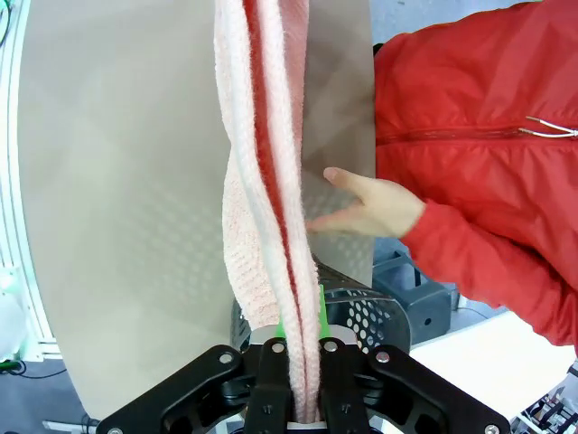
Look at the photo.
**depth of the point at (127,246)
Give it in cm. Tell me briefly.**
About 47 cm from the camera.

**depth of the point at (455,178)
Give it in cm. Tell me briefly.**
About 36 cm from the camera.

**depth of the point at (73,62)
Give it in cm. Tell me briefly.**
About 39 cm from the camera.

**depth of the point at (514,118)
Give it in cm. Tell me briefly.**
About 27 cm from the camera.

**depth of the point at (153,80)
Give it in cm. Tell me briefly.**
About 43 cm from the camera.

